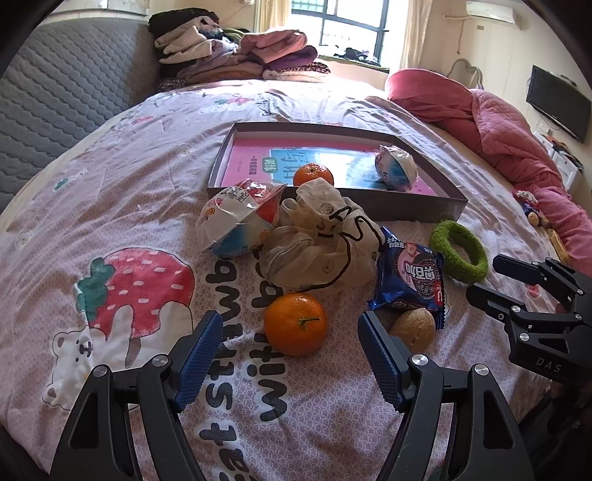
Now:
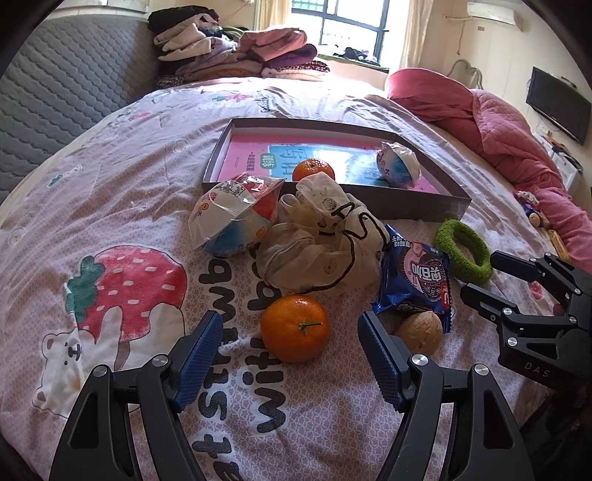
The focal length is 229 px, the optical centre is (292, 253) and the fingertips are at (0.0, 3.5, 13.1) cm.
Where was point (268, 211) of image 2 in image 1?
[270, 215]
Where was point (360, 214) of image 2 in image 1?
[356, 217]
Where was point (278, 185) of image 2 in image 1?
[280, 190]
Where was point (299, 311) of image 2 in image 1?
[299, 308]
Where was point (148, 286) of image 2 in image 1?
[157, 286]
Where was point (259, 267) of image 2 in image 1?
[262, 267]
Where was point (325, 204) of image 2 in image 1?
[323, 208]
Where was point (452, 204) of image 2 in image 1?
[449, 205]
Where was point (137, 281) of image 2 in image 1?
[147, 281]
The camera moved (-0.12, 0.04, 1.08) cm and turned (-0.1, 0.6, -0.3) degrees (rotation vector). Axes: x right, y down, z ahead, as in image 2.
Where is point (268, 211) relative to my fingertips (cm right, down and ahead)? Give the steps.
Same point in image 1: (270, 215)
Lens distortion: small
With the camera's turn undone = (270, 215) rotated by (0.1, -0.6, 0.3) degrees = (268, 214)
Disparity in y = 214 - 211 = 3 px, too small to triangulate
Depth ≈ 14.8 cm
Right of the camera = (x - centre x) · depth / focal length = (268 - 292) · 14.8 / 229 = -1.6 cm
Down from the camera = (y - centre y) · depth / focal length = (211 - 253) · 14.8 / 229 = -2.7 cm
From the fingertips = (right, down, depth) - fingertips = (-1.6, -2.7, 14.8) - (0.0, 3.5, 13.1) = (-1.6, -6.2, 1.7) cm
Between the fingers? no
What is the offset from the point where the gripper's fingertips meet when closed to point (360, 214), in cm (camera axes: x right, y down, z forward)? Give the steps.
Same point in image 1: (356, 217)
Lens distortion: small
With the camera's turn undone = (356, 217) rotated by (0.1, -0.6, 0.3) degrees = (354, 217)
Disparity in x = 354 - 360 = -6 px, too small to triangulate
Depth ≈ 13.4 cm
Right of the camera ≈ 4.2 cm
Down from the camera ≈ -2.4 cm
From the fingertips = (right, down, depth) - fingertips = (4.2, -2.4, 13.4) - (0.0, 3.5, 13.1) = (4.2, -5.9, 0.3) cm
Between the fingers? no
